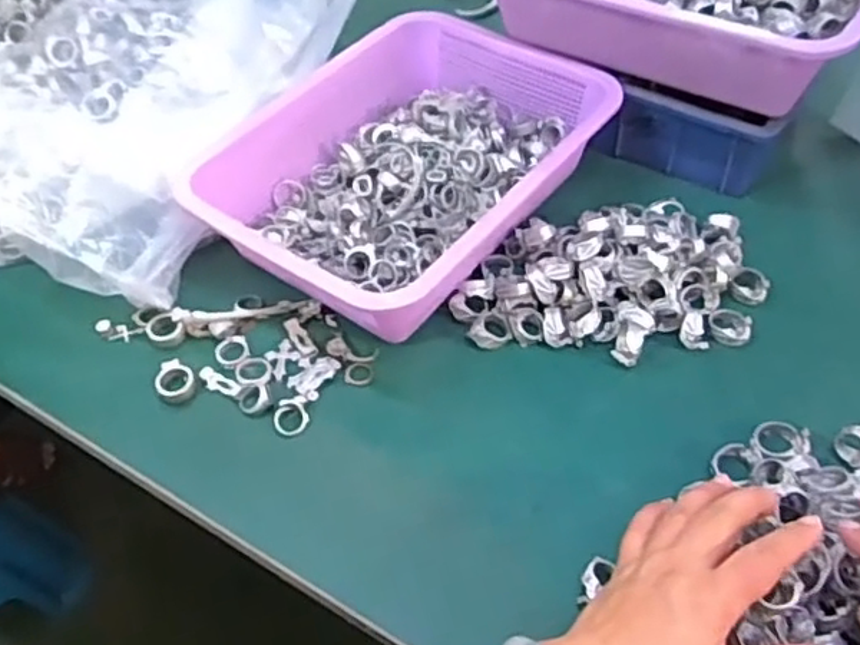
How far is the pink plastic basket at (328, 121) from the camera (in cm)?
62.6
